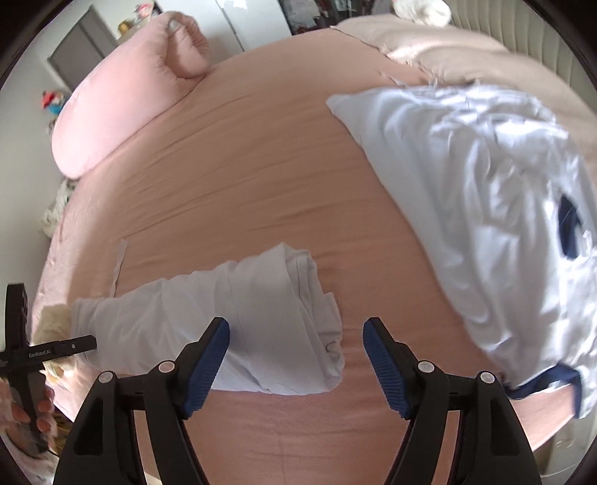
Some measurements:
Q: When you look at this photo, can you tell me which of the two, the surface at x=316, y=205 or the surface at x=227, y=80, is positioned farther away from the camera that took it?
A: the surface at x=227, y=80
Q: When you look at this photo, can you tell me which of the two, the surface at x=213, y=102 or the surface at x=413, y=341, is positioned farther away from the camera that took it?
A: the surface at x=213, y=102
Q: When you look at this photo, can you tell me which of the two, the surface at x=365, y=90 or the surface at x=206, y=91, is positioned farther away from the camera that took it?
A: the surface at x=206, y=91
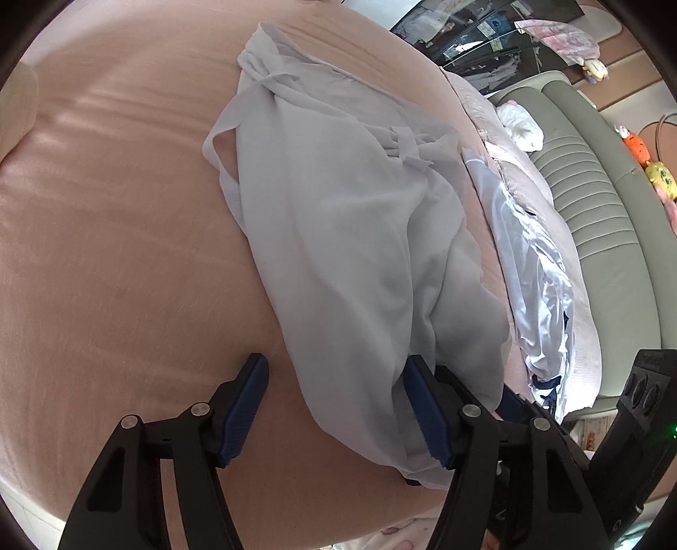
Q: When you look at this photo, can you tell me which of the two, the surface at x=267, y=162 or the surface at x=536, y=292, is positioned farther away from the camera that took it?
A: the surface at x=536, y=292
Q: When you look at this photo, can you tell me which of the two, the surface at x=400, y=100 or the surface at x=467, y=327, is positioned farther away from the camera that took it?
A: the surface at x=400, y=100
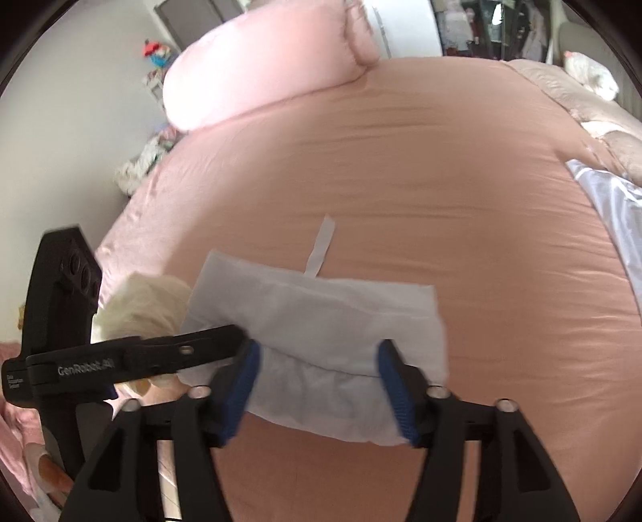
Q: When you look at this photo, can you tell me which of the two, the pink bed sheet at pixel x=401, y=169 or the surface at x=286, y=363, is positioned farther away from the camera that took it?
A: the pink bed sheet at pixel x=401, y=169
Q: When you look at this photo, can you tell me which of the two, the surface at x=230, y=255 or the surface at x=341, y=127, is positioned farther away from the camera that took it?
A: the surface at x=341, y=127
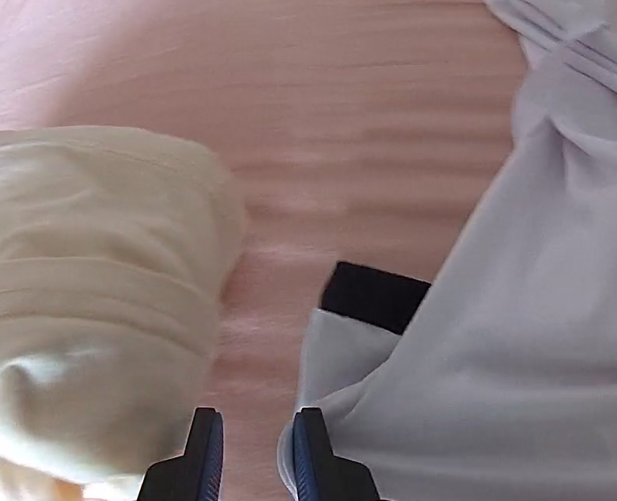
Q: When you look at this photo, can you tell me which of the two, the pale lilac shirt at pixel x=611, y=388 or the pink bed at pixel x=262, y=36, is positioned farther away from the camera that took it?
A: the pink bed
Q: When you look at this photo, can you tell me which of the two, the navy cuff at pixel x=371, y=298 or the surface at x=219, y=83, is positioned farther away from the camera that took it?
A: the surface at x=219, y=83
